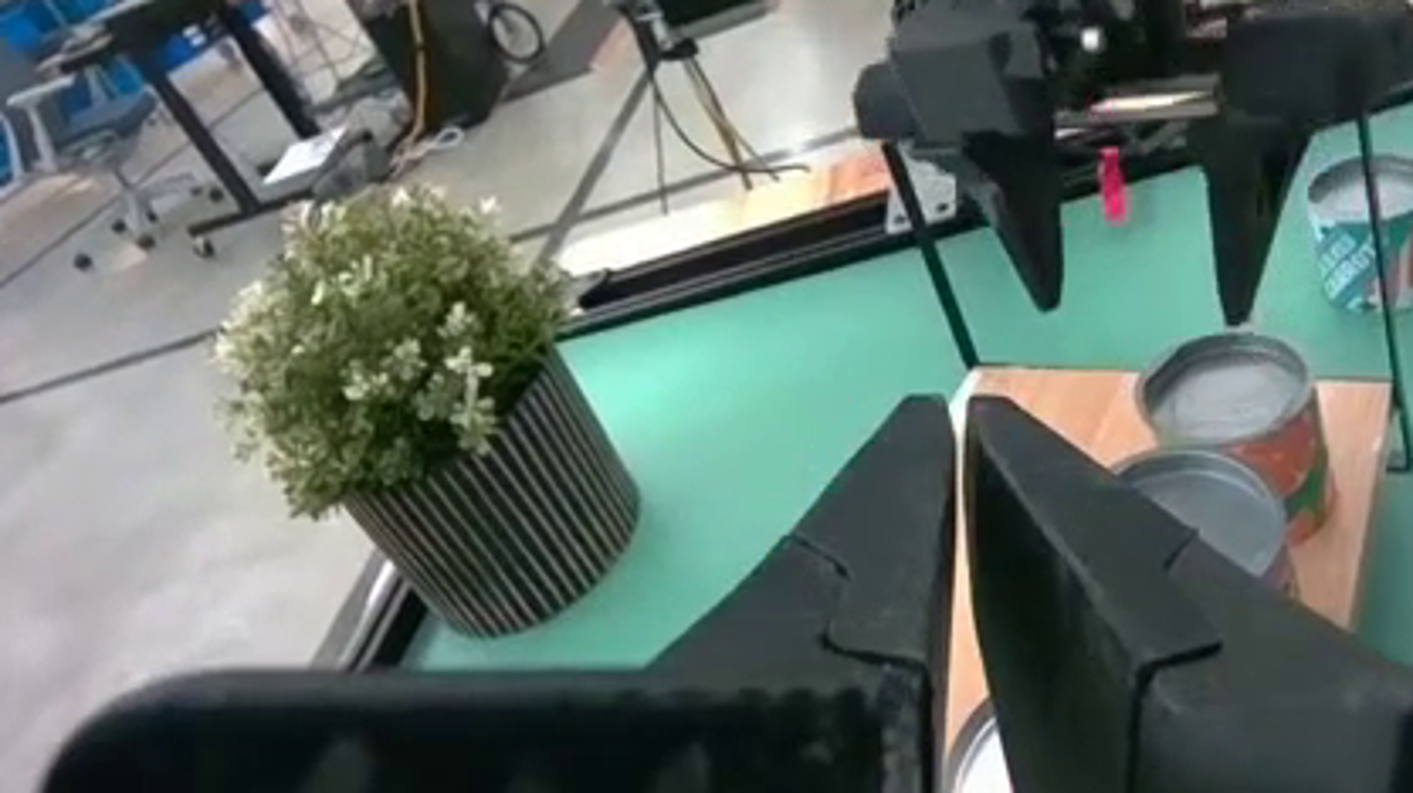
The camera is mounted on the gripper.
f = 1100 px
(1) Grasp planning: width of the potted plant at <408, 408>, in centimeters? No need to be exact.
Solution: That'd be about 16cm.
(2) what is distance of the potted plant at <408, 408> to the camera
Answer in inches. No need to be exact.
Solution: 20in, roughly.
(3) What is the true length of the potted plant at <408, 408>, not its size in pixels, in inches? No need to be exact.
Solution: Somewhere around 9in.
